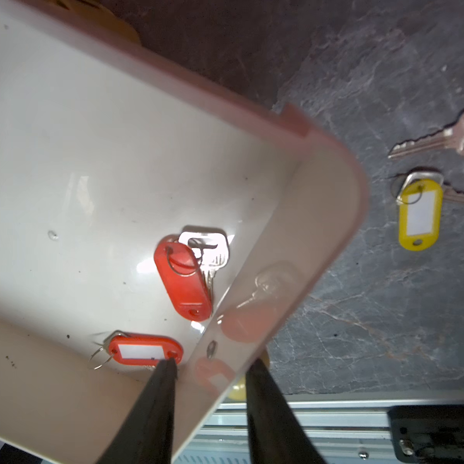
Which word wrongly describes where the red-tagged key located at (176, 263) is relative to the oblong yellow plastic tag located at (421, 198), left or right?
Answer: right
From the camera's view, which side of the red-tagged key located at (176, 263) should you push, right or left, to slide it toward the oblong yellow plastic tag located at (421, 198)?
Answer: left
